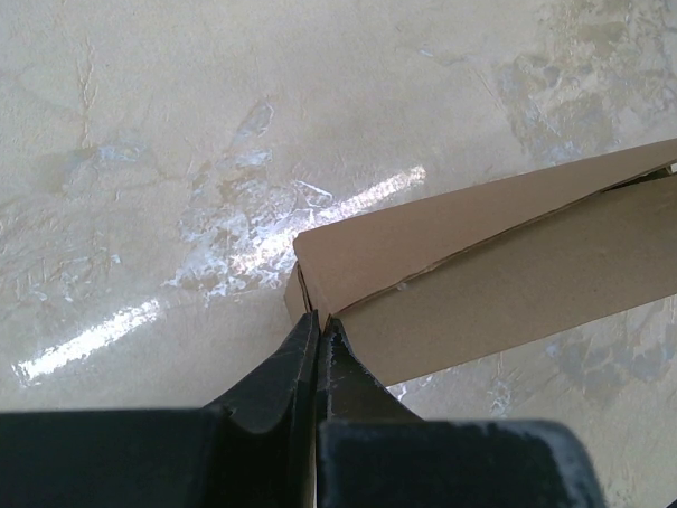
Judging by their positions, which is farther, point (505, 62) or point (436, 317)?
point (505, 62)

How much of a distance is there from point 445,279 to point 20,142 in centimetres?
22.8

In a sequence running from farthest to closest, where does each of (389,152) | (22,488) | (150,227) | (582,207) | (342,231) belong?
(389,152), (150,227), (582,207), (342,231), (22,488)

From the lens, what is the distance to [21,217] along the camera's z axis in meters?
0.23

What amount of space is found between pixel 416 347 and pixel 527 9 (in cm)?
25.5

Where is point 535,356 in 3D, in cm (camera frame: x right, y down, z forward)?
(12.1, 6.3, 26.3)

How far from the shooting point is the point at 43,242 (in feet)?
0.74

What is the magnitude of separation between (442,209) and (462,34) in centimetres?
17.2

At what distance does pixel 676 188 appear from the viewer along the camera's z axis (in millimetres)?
185

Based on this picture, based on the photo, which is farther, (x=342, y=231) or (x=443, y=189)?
(x=443, y=189)

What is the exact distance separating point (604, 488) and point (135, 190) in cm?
32.7

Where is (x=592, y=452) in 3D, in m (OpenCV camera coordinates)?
(0.156, 0.122, 0.263)

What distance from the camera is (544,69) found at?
287 mm

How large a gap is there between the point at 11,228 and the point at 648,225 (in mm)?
305

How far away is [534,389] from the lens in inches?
10.27

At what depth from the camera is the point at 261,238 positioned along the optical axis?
0.24 meters

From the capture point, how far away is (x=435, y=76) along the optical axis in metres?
0.27

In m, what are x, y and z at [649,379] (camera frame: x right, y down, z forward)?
(0.201, 0.081, 0.274)

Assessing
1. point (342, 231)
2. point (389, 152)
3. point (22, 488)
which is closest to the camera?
point (22, 488)

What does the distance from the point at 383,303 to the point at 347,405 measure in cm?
9.3

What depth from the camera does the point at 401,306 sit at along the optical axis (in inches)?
6.68

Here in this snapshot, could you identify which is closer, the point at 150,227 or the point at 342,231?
the point at 342,231

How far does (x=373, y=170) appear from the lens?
0.852ft
